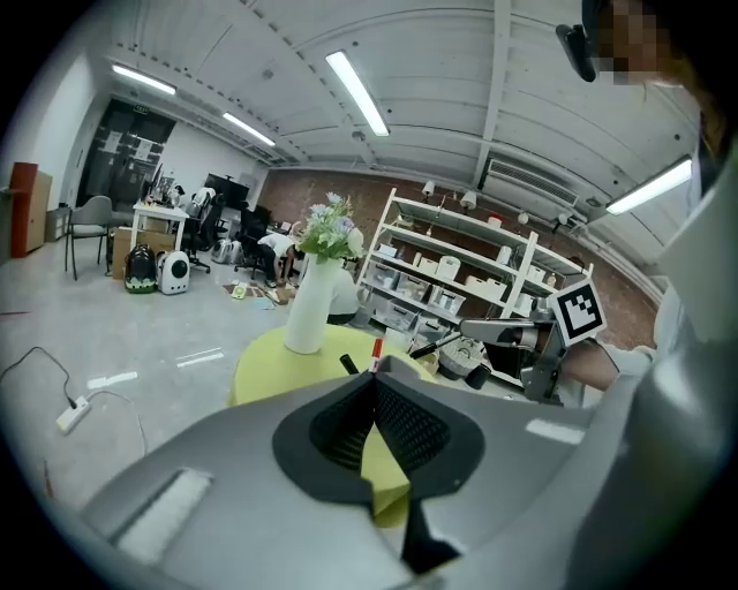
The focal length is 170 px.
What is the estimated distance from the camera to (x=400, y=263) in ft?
7.747

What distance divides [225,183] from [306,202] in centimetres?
229.4

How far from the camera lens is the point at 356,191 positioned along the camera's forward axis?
3214mm

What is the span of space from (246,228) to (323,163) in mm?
2328

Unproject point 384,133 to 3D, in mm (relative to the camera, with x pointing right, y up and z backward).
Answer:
(174, 1993, -1723)

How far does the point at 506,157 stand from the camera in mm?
1606

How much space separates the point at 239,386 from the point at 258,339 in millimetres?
153

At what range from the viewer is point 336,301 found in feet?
5.135

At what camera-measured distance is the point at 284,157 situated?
3561 mm

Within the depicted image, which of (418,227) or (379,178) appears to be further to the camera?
(379,178)

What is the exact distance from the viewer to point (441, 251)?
2.490m

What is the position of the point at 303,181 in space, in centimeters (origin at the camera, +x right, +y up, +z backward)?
(-164.9, 274.5, -373.0)

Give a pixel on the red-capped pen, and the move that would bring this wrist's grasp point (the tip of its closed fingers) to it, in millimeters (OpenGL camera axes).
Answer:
[377,347], offset (6, -54, -220)

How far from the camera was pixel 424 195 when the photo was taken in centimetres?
223.6

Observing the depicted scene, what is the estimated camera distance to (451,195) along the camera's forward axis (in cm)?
253.1

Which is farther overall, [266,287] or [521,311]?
[266,287]

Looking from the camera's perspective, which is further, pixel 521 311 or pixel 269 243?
pixel 269 243

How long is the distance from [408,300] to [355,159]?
3076 mm
